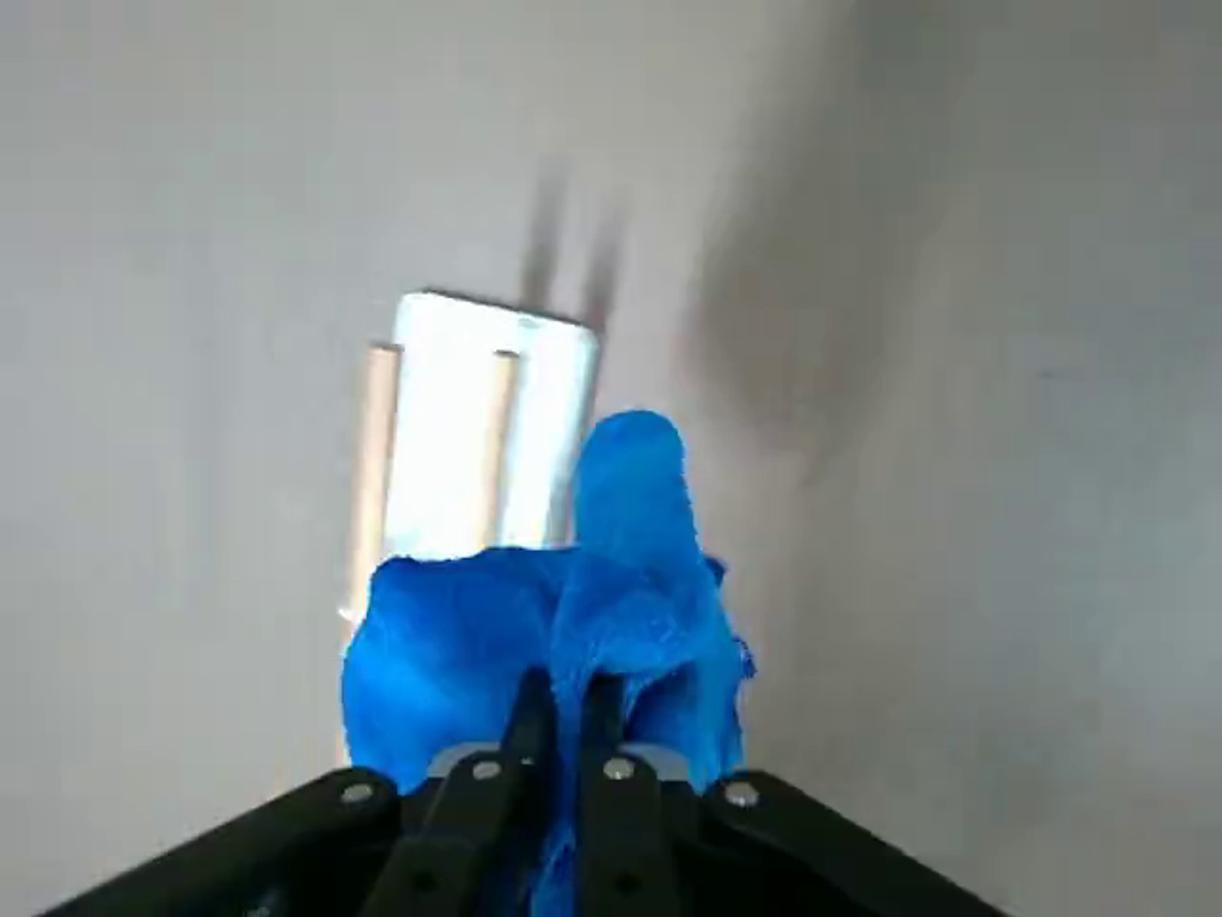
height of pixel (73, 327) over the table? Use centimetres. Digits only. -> 0.0
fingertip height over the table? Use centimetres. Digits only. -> 27.0
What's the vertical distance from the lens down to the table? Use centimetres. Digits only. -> 39.9
